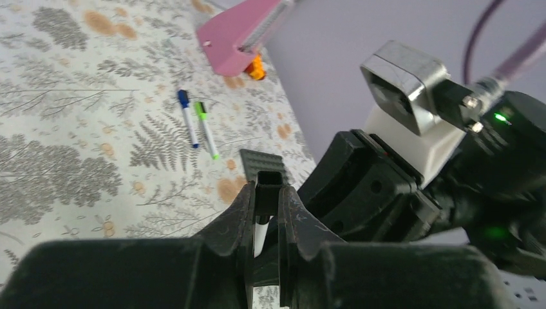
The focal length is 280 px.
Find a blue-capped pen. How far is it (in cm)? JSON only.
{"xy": [183, 93], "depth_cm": 46.1}
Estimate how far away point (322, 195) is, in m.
0.182
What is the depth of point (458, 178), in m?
0.199
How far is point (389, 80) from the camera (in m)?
0.141
